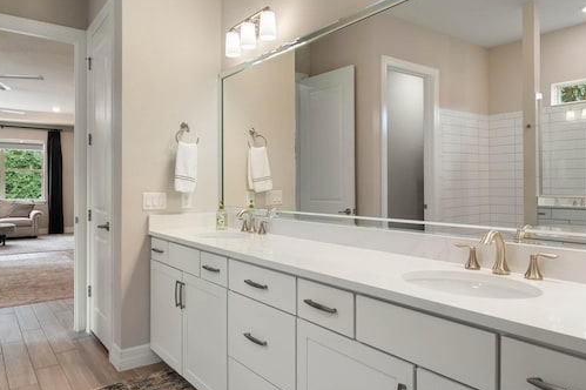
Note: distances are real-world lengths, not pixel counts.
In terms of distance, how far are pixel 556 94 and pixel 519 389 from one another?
2.94 ft

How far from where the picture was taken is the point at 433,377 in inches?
42.2

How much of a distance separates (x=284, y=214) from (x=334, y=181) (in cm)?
46

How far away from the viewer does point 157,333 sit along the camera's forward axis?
8.45ft

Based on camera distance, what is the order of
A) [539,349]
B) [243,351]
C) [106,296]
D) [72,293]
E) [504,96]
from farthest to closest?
[72,293], [106,296], [243,351], [504,96], [539,349]

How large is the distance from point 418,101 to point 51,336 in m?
3.14

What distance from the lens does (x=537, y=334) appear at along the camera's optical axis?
877mm

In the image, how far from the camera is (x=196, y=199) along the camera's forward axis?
9.50 ft

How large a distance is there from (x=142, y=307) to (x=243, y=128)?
4.40 ft

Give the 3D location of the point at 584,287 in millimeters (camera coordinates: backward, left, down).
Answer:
(-1204, -820, 259)

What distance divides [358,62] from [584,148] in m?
1.04

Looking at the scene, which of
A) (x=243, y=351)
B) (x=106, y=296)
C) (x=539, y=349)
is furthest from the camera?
(x=106, y=296)

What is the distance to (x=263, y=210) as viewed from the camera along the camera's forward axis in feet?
8.70

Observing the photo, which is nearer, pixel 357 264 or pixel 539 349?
pixel 539 349

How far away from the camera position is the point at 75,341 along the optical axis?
121 inches

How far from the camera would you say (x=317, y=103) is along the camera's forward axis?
225 cm

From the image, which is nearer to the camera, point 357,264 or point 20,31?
point 357,264

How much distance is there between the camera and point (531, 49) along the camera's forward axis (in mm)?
1362

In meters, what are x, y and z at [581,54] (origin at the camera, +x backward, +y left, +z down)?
(-1.25, -0.86, -0.42)

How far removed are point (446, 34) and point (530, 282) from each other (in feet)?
3.15

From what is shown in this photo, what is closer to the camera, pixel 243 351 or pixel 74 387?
pixel 243 351

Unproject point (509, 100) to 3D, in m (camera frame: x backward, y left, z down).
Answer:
(-1.44, -0.74, -0.33)

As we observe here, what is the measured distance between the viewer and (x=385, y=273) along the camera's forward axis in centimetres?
140
